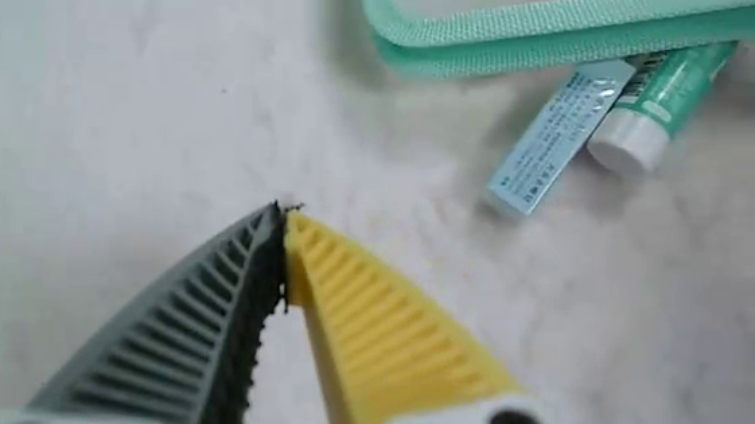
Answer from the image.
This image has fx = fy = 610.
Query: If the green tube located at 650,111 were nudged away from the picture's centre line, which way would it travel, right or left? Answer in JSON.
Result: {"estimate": "right"}
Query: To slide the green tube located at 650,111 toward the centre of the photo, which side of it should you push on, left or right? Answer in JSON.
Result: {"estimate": "right"}
